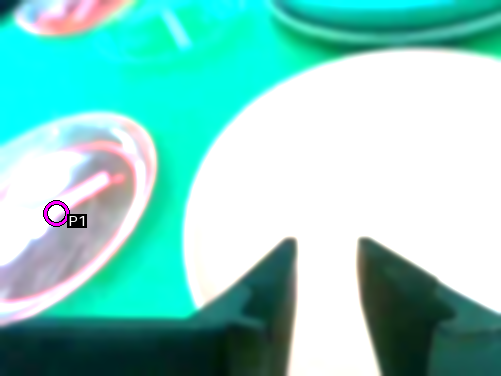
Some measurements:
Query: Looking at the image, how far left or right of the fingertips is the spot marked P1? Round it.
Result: The side offset from the fingertips to the spot marked P1 works out to 0.16 metres to the left.
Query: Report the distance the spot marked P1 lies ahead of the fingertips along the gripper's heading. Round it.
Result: The forward offset of the spot marked P1 from the gripper's fingertips along the gripper's axis is 0.10 metres.
